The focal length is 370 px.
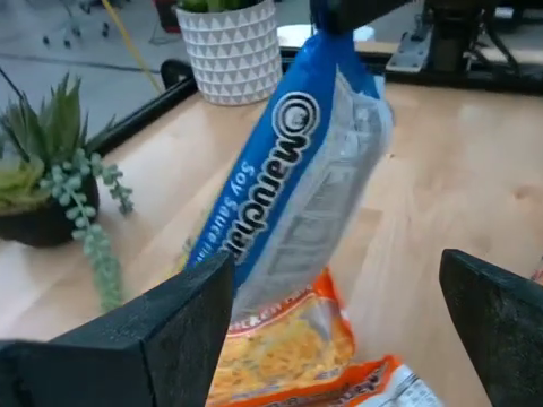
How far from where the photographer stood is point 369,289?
267mm

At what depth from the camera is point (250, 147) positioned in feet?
0.41

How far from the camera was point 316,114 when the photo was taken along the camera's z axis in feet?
0.38

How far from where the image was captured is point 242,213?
5.19 inches

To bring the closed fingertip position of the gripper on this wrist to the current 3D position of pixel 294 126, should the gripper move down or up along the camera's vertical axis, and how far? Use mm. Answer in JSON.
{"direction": "up", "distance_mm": 45}

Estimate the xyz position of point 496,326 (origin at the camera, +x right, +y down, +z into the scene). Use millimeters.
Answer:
(50, 27, 76)

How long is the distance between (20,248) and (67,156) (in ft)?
0.34

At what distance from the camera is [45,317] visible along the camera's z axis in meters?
0.29

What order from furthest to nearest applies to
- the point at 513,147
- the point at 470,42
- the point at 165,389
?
the point at 470,42, the point at 513,147, the point at 165,389

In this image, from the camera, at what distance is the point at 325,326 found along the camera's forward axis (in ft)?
0.71

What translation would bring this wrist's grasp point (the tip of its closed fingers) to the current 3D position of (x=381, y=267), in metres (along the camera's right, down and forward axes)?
(0.066, 0.030, 0.174)

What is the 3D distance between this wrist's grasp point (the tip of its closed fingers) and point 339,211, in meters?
0.03

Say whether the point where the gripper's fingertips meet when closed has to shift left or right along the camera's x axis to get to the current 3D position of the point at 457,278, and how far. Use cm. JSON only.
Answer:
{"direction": "right", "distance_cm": 2.8}

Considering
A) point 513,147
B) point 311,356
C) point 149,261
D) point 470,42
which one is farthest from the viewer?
point 470,42

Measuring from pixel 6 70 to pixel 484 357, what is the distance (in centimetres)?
459.5

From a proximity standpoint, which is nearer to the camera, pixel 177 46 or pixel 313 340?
pixel 313 340

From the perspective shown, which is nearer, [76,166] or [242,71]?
[76,166]

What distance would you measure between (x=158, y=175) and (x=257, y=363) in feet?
0.90

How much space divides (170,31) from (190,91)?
399.1 centimetres

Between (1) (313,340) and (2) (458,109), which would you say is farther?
(2) (458,109)

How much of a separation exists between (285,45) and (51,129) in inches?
18.15

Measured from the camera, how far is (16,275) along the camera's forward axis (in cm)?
33.4

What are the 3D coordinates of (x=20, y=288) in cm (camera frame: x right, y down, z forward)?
(-20.6, 7.1, 32.2)

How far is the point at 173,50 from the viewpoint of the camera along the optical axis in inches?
142.82

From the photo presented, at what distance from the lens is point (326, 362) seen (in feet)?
0.66

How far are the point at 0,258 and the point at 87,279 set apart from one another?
0.10 m

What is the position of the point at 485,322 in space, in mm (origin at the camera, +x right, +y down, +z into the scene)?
(50, 28, 80)
